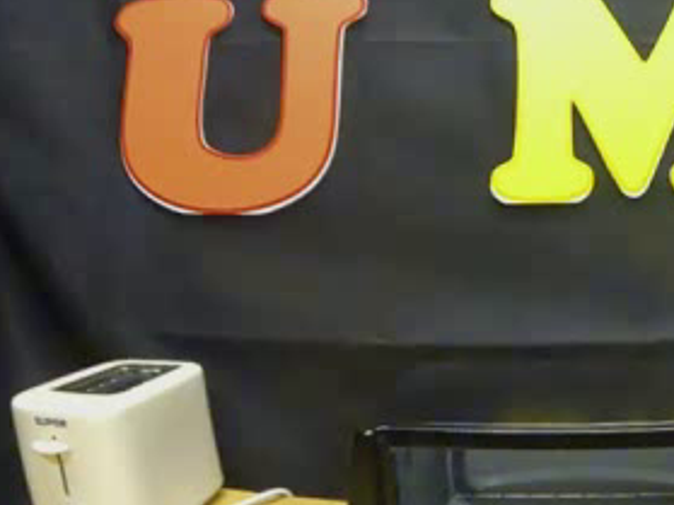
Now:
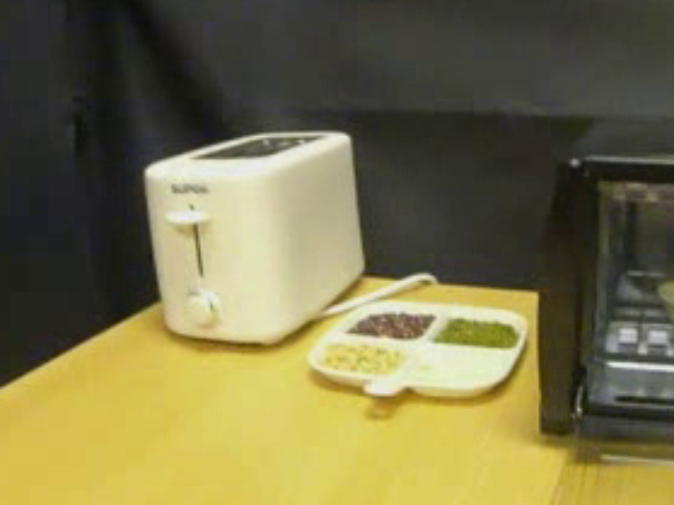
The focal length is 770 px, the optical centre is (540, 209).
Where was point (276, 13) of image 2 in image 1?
[132, 239]
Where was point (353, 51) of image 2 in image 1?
[205, 280]
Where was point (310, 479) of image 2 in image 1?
out of view
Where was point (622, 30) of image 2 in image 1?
[455, 258]
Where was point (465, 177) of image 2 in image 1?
[316, 395]
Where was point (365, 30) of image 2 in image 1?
[216, 260]
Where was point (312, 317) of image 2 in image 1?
out of view
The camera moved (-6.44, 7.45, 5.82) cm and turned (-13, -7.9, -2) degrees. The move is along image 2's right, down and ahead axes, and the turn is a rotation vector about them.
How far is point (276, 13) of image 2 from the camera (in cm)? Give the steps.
Same point in image 1: (132, 239)
Lens distortion: too large to triangulate
Estimated depth: about 80.1 cm
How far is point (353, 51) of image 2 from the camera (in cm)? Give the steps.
Same point in image 1: (205, 280)
Lens distortion: too large to triangulate
Estimated depth: about 81.0 cm
